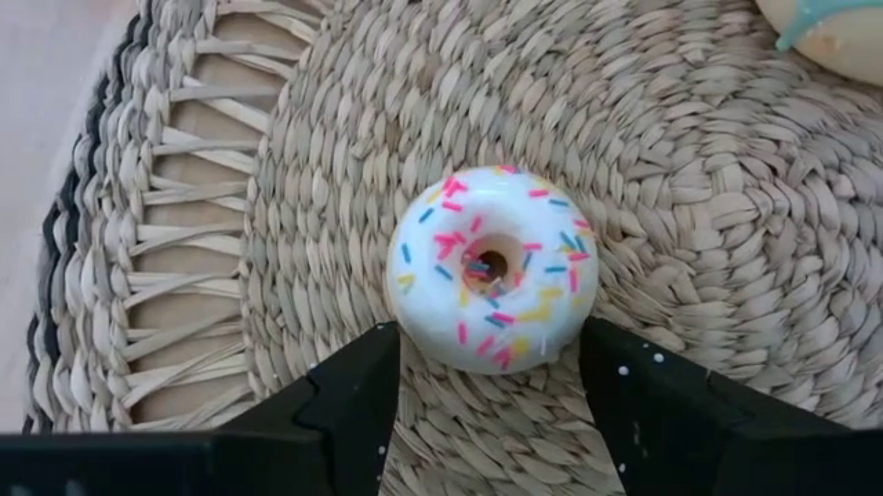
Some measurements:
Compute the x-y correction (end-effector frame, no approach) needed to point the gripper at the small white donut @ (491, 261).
Right: 0.0 cm; up: 1.9 cm.
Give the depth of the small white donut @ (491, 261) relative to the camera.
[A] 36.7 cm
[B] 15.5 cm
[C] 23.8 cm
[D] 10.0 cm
[D]
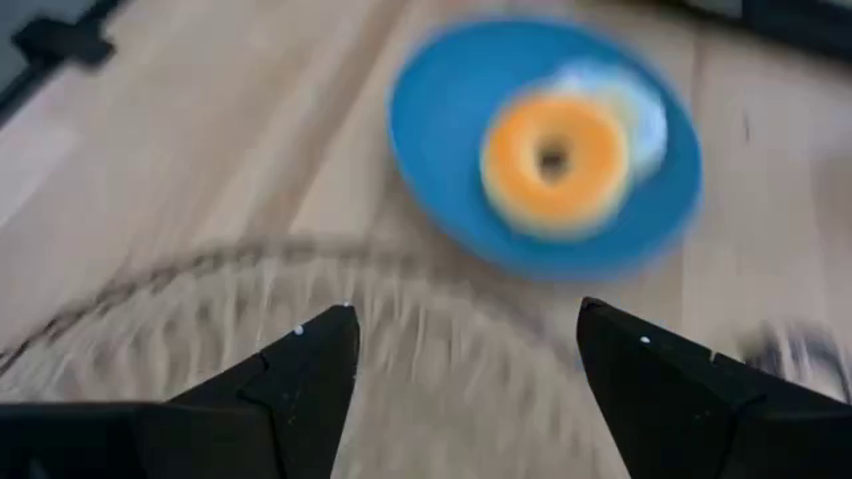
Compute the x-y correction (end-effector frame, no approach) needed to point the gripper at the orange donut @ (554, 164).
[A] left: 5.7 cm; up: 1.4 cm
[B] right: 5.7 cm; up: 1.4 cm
[B]
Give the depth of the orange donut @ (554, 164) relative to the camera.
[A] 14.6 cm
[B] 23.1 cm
[B]
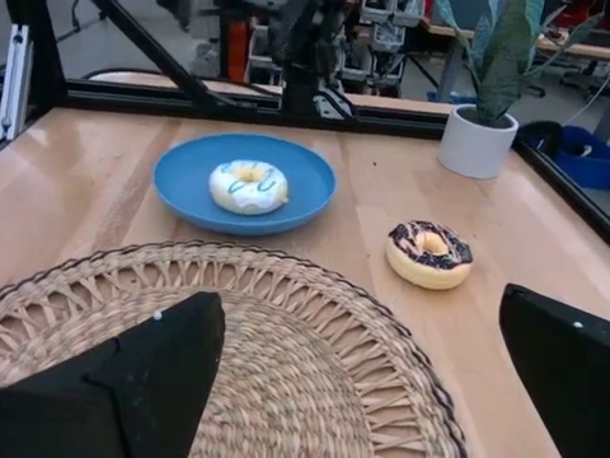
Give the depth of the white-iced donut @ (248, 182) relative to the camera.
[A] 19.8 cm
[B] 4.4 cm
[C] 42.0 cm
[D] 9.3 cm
[C]
